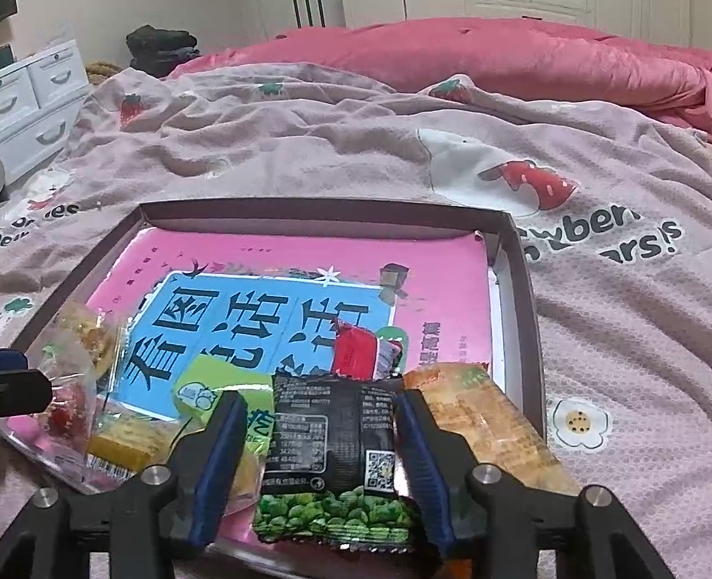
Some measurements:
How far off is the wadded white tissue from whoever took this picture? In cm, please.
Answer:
not visible
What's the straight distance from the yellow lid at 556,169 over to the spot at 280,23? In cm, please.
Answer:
yellow lid not found
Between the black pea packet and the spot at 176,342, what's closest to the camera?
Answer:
the black pea packet
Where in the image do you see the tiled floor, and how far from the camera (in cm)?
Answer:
not found
